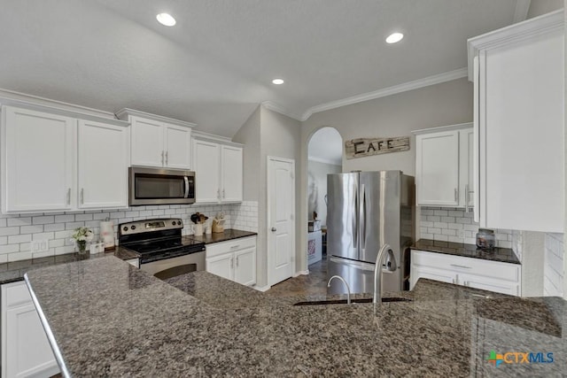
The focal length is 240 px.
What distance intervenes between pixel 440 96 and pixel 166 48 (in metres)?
3.33

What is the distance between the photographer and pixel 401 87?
3.41 metres

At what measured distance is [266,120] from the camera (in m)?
3.90

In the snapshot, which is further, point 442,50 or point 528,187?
point 442,50

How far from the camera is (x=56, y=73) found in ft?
7.52

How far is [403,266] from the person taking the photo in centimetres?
280

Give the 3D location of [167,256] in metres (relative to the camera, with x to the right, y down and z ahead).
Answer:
(-1.28, 0.74, 2.69)

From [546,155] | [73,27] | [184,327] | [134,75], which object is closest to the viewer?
[184,327]

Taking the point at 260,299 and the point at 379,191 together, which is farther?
the point at 379,191

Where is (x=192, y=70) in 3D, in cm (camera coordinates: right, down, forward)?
(-105, -137, 281)

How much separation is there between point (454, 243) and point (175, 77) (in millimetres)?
3883

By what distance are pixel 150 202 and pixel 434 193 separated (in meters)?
3.34

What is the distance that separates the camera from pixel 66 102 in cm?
257

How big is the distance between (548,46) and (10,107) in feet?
11.7

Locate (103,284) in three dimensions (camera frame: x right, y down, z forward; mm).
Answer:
(-730, 388, 985)

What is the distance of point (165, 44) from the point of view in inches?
96.0

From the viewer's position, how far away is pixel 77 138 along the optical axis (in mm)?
2361

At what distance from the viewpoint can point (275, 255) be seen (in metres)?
3.99

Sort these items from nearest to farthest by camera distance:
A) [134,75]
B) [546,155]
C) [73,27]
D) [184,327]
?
[184,327]
[546,155]
[73,27]
[134,75]

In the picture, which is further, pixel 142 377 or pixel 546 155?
pixel 546 155

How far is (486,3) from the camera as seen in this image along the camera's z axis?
1986 millimetres

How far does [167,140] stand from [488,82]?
3.05 meters

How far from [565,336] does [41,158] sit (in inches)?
133
